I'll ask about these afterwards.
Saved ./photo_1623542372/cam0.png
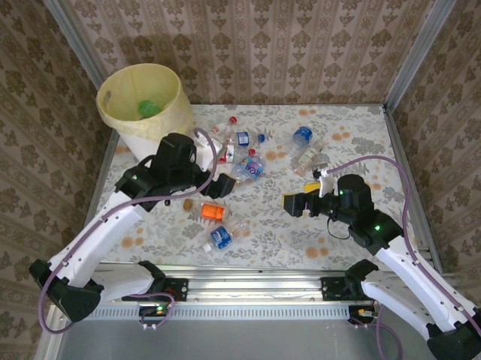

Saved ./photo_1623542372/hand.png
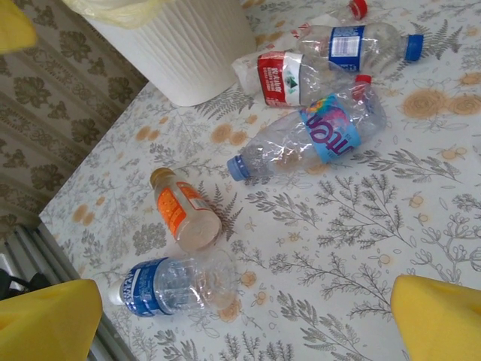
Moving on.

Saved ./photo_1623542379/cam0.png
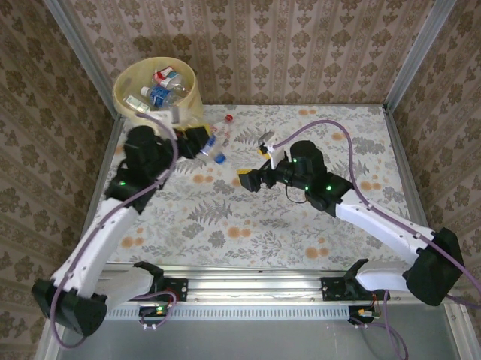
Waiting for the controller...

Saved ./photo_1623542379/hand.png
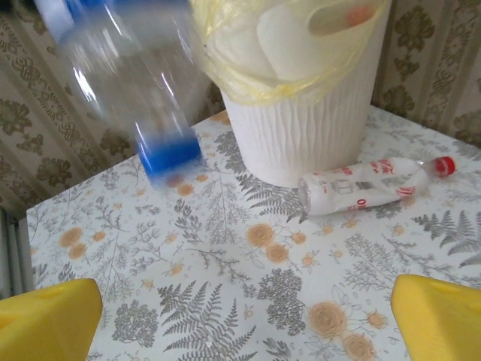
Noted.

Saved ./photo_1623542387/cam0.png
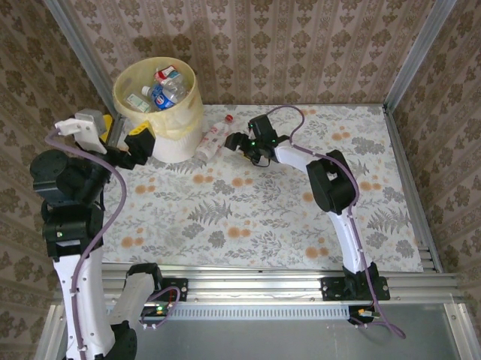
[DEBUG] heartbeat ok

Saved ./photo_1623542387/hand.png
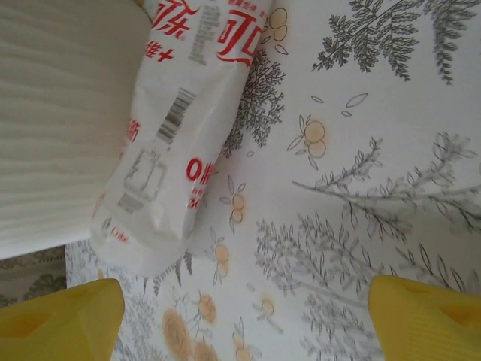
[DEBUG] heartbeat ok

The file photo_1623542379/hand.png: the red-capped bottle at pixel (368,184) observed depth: 43.8 cm.
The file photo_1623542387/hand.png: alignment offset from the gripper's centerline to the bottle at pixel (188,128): Left 2.9 cm and up 3.1 cm.
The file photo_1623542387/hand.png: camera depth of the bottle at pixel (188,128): 15.3 cm.
